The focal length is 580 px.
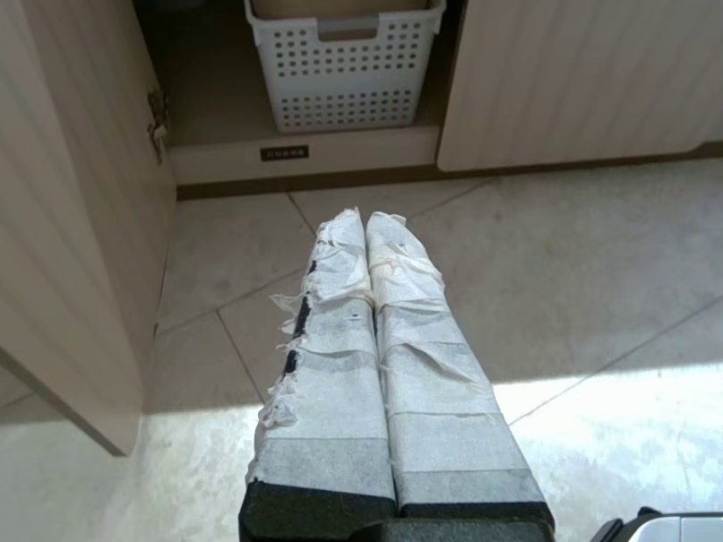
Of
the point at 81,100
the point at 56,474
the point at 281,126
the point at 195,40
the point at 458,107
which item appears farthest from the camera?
the point at 195,40

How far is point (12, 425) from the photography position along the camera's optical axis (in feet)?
2.369

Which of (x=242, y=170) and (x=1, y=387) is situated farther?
(x=242, y=170)

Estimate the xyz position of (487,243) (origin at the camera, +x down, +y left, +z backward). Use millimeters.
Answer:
(-42, -190, -907)

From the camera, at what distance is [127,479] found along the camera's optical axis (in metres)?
0.698

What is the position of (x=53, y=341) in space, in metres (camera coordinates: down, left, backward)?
(0.062, 0.271, -0.489)

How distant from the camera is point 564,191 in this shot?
0.965 metres

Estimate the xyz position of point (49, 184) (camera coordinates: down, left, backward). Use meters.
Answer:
(-0.075, 0.272, -0.485)

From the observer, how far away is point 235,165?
2.857 feet

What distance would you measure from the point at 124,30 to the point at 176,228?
32.2cm

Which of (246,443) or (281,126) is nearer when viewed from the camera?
(246,443)

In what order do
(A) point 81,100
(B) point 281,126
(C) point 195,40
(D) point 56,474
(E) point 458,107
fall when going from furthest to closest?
(C) point 195,40 > (B) point 281,126 > (E) point 458,107 > (D) point 56,474 > (A) point 81,100

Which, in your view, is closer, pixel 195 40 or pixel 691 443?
pixel 691 443

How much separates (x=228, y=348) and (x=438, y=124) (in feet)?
1.462

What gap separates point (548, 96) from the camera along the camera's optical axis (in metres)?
0.814

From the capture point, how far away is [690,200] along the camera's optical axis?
37.73 inches

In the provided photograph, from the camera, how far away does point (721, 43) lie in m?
0.775

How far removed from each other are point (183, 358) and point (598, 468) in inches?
21.59

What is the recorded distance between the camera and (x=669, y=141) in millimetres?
922

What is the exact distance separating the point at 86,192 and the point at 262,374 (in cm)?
34.2

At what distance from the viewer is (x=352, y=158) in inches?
35.22

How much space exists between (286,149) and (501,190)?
0.356 m

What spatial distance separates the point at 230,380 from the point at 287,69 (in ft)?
1.430
